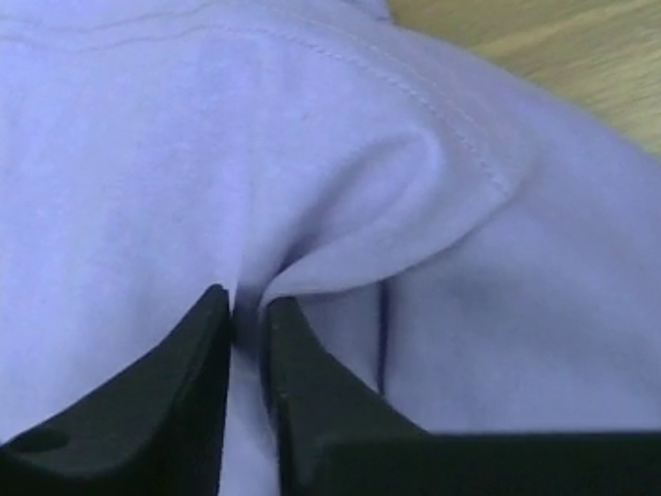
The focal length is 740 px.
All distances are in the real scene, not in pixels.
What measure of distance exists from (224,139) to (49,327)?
6.3 cm

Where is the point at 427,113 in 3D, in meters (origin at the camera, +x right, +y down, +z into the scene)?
(0.021, -0.029, 0.159)

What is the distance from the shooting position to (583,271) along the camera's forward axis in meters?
0.167

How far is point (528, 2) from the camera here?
0.684 feet

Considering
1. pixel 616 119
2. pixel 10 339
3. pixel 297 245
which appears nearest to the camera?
pixel 297 245

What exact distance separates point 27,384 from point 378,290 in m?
0.089

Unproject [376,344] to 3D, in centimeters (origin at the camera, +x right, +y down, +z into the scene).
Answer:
(1.0, 2.3, 17.5)

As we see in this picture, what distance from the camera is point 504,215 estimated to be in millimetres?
168

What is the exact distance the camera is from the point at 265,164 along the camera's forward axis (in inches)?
6.40

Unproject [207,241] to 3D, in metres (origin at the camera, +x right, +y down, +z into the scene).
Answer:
(-0.029, -0.002, 0.168)

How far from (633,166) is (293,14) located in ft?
0.291

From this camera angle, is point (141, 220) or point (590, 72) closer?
point (141, 220)

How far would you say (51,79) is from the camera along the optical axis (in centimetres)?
19.7

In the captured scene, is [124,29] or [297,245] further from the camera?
[124,29]

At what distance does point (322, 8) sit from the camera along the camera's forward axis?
0.577ft

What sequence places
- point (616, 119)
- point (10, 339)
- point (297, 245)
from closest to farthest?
point (297, 245)
point (10, 339)
point (616, 119)

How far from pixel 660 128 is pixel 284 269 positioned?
11.2 cm

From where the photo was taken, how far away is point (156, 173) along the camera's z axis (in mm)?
172

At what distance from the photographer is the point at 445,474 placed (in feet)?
0.111

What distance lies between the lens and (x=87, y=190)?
0.180m

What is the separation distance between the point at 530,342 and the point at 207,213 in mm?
79
